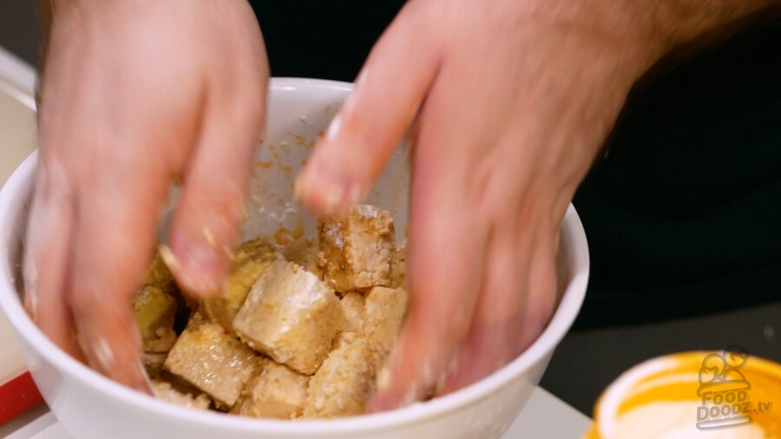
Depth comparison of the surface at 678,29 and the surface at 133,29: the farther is the surface at 678,29.
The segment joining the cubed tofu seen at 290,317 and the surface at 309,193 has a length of 6.5 centimeters.
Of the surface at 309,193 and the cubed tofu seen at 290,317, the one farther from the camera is the cubed tofu seen at 290,317.
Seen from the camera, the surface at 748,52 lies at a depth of 40.7 centimeters.
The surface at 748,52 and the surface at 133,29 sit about 21.8 centimeters from each other.
